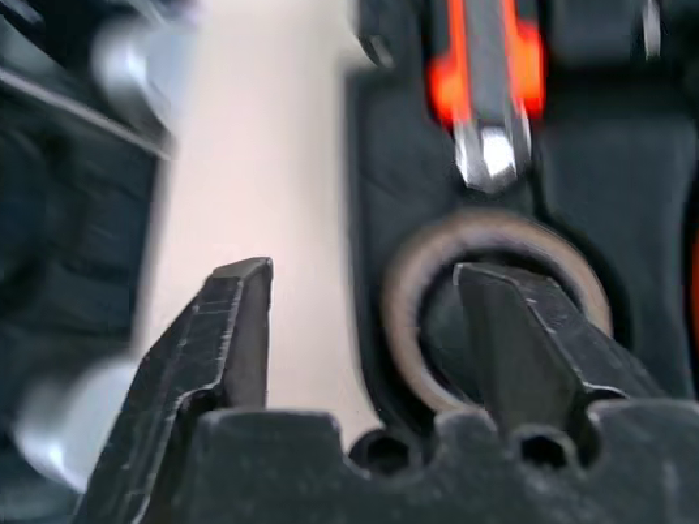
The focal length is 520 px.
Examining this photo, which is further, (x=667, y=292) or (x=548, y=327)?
(x=667, y=292)

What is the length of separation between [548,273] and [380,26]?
0.238 feet

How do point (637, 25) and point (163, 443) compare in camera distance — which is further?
point (637, 25)

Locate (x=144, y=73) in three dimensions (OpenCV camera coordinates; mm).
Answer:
(-131, -120, 321)

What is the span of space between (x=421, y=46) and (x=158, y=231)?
10.1cm

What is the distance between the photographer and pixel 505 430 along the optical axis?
3.25 inches

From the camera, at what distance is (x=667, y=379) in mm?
108

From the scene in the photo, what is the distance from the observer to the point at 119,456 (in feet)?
0.213

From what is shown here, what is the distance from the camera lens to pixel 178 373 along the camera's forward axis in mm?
66

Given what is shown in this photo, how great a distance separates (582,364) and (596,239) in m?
0.058

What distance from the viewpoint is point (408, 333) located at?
4.73 inches

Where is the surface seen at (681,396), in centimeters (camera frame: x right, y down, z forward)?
(6.8, 2.8, 10.7)

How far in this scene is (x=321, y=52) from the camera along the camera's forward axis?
167mm

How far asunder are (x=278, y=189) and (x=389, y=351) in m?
0.067

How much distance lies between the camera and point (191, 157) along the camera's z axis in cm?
17.2

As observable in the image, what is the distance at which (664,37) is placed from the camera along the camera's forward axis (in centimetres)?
12.2
